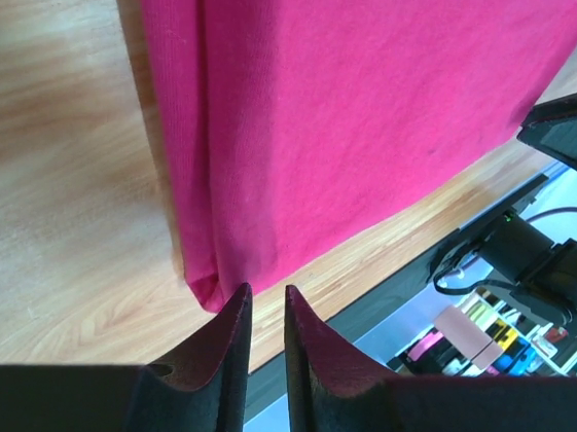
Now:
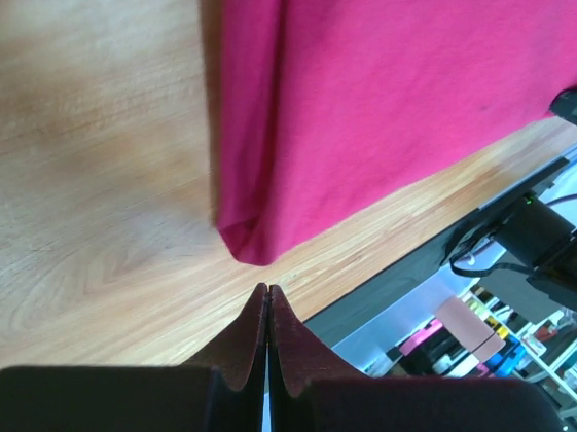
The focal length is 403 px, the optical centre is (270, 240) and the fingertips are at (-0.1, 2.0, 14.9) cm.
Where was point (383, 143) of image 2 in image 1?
[327, 201]
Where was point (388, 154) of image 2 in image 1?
[335, 209]
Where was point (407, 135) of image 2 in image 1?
[353, 189]
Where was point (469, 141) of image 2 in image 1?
[423, 180]
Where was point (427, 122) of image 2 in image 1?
[372, 176]
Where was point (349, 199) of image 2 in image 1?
[301, 251]
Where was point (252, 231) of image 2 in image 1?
[216, 284]
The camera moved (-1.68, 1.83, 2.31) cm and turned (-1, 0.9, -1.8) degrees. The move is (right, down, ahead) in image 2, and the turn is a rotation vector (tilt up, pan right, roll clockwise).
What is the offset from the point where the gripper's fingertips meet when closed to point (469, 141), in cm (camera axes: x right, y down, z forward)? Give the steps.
In image 1: (423, 180)
Lens distortion: small
Without the rotation = (423, 180) rotated by (1, -0.9, 1.8) degrees = (418, 178)
Disparity in x = 418 - 469 = -51 px
Pixels from centre = 418 - 270 = 148 px
Depth = (focal length × move right - pixels from centre × move ahead) / disparity = (403 × (-1.68) - 148 × 2.31) / (-51) = (-677.04 - 341.88) / (-51) = -1018.92 / (-51) = 20.0 cm
Right of the camera ≈ 10.0 cm
Down from the camera ≈ -5.0 cm
Offset = (right, down, depth) - fingertips = (10.0, -5.0, 20.0) - (-0.1, 2.0, 14.9) = (10.1, -7.0, 5.1) cm
Between the fingers? no
